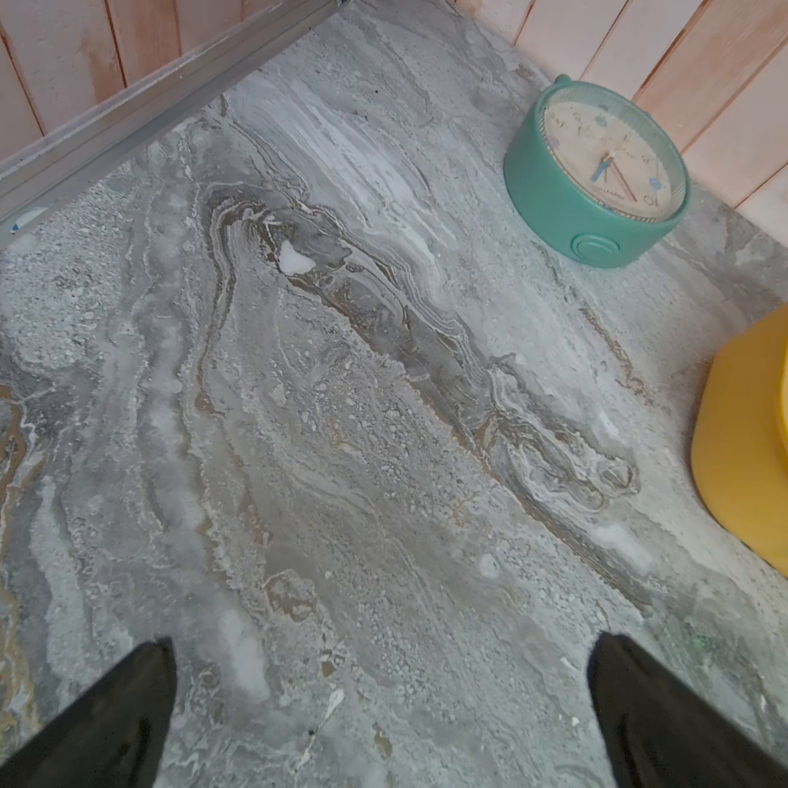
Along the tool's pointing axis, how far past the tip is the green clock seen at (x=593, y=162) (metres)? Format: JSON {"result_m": 0.269}
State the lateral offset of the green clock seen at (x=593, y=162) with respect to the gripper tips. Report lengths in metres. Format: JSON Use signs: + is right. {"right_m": 0.141}
